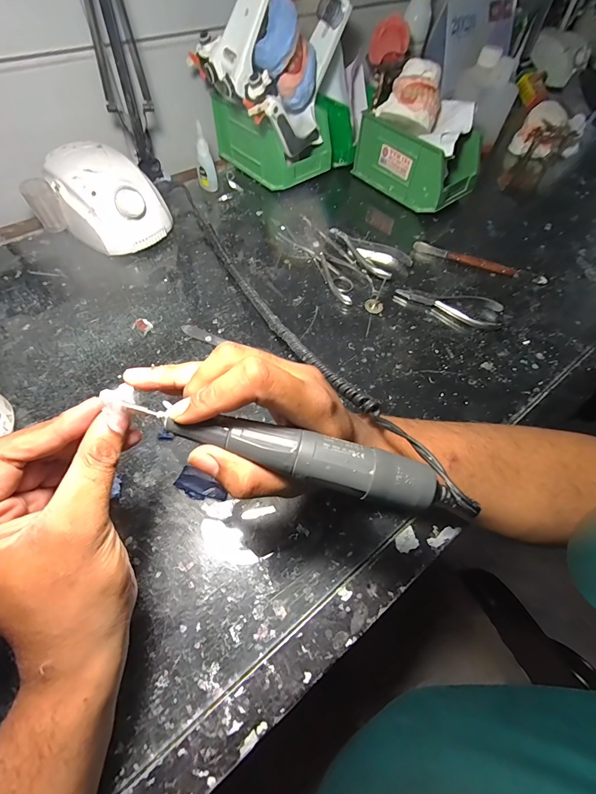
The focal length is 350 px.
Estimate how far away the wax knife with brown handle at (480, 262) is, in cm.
46.3
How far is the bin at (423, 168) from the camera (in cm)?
53.1
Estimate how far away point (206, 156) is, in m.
0.490
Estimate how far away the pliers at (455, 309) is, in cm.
42.2
